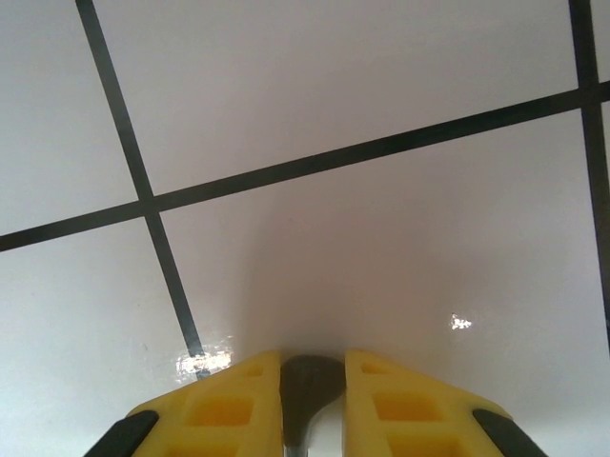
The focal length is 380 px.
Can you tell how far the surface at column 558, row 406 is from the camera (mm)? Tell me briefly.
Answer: 90 millimetres, roughly.
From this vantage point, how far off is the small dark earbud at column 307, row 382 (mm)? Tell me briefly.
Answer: Around 95 millimetres.
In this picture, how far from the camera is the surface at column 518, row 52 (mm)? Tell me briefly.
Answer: Close to 76 millimetres.
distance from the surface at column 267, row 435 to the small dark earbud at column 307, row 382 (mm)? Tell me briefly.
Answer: About 39 millimetres, straight-line.
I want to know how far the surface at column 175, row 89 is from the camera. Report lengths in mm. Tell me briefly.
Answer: Roughly 84 millimetres.
